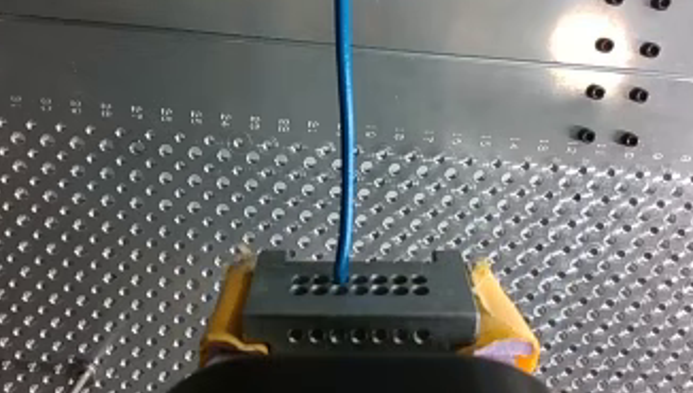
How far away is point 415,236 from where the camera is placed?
1.519ft

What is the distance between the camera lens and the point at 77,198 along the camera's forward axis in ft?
1.495

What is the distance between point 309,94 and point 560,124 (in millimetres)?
172

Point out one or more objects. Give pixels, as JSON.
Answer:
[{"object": "blue cable", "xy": [343, 117]}]

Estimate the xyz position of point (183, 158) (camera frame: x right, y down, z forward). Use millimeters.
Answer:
(-113, -27, 445)

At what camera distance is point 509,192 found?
453 mm

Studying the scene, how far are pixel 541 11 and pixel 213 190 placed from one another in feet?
0.823

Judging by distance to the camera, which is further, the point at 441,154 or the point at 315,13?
the point at 441,154

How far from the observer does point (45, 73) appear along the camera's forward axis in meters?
0.427

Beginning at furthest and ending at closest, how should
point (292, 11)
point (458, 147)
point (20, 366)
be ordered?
point (20, 366) > point (458, 147) > point (292, 11)

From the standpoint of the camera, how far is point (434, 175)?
449mm

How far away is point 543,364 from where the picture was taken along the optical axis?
49.6 cm

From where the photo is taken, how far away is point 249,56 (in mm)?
424

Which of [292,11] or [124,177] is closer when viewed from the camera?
[292,11]

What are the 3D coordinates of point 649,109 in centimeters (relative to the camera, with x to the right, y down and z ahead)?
(20.5, -5.9, 43.6)

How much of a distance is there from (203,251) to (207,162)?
6.8 cm

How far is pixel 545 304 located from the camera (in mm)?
480

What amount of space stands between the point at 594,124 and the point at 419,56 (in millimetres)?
129
